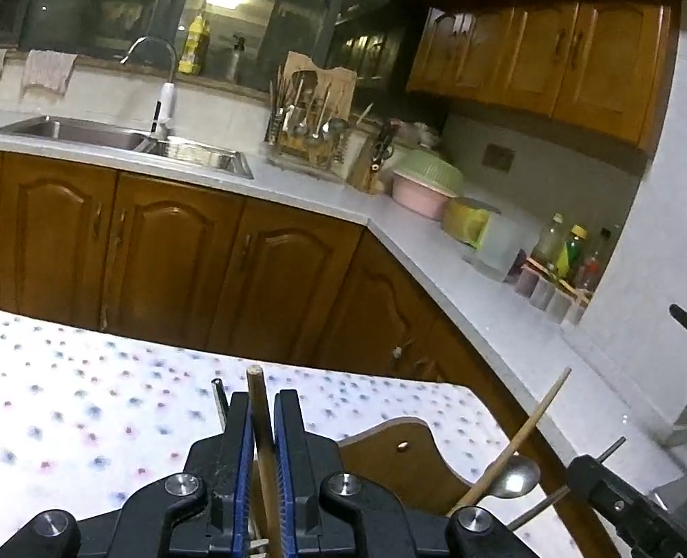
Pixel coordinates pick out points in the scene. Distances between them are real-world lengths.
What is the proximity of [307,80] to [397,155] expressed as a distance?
0.49 meters

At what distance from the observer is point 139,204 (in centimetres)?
100.7

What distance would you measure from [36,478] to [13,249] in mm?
1021

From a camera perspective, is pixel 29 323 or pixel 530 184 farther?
pixel 530 184

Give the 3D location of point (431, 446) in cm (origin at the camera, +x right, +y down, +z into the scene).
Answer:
(4.6, 8.1, 19.6)

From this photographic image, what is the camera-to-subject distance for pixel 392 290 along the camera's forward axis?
1.02 metres

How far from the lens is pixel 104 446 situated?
0.957ft

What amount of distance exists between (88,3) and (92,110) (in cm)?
51.3

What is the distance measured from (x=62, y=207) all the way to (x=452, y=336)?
3.291 feet

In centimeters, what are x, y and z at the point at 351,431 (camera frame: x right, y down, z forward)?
(1.2, 16.3, 43.9)

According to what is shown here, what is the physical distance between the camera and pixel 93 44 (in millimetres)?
1291

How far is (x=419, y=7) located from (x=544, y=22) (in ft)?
2.71

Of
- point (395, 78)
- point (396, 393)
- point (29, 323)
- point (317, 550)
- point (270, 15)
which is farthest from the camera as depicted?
point (395, 78)

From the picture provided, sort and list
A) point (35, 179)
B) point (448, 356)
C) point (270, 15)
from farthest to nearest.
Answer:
1. point (270, 15)
2. point (35, 179)
3. point (448, 356)

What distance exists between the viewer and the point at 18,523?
191 millimetres

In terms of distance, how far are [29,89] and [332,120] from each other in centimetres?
114.3

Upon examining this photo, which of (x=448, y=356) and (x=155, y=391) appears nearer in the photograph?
(x=155, y=391)

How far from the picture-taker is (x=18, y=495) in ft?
0.68

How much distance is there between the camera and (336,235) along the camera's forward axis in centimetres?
121.3

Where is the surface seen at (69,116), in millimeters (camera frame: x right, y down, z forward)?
(-981, -627, 1250)

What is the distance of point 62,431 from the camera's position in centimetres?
28.2

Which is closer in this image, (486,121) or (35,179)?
(35,179)

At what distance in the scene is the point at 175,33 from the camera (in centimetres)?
138.3
